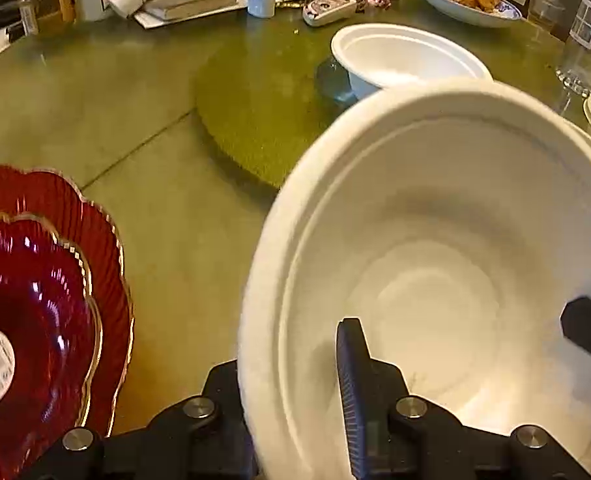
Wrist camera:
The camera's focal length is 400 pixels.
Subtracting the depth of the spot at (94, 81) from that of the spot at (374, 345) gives -23.1cm.
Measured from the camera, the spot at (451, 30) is 49.2cm away.
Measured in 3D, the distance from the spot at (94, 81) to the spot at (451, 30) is 47.7cm.
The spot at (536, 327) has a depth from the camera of 14.4cm.
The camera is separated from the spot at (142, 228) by 26.4cm.
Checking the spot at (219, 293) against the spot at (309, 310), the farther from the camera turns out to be the spot at (219, 293).
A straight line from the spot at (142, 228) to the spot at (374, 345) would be 18.9cm long.
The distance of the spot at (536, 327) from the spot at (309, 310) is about 10.1cm.
